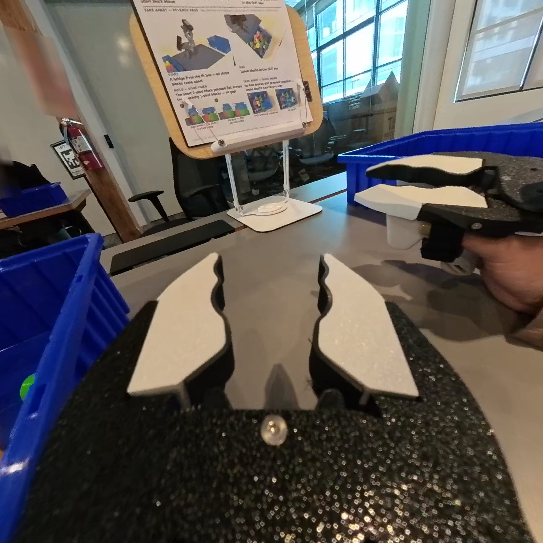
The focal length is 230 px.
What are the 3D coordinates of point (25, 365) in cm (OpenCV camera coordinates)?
(-27.1, 10.4, 25.0)

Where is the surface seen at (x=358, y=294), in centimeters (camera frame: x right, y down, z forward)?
(3.7, 1.0, 9.5)

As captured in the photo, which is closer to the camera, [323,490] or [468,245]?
[323,490]

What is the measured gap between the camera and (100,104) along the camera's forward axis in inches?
109.06

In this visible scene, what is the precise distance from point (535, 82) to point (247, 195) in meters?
3.753

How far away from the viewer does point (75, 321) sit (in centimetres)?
13.6

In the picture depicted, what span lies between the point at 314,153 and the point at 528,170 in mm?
3799

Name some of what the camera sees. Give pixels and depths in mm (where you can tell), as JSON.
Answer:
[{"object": "blue bin", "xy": [58, 308]}, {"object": "green block", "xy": [28, 385]}, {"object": "white stand", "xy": [305, 211], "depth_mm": 509}, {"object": "grey table", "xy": [264, 308], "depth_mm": 268}]

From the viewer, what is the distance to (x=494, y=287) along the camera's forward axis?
0.694 ft

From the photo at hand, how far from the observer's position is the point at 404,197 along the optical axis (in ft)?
0.594

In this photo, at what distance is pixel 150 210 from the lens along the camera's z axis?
3.522 meters

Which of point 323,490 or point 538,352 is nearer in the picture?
point 323,490

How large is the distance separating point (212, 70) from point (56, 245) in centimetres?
38.8

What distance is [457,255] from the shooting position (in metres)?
0.198

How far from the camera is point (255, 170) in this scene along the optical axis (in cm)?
331.1

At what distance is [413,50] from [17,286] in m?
4.902

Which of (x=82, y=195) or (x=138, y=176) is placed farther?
(x=138, y=176)

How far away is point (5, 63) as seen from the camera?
2327mm
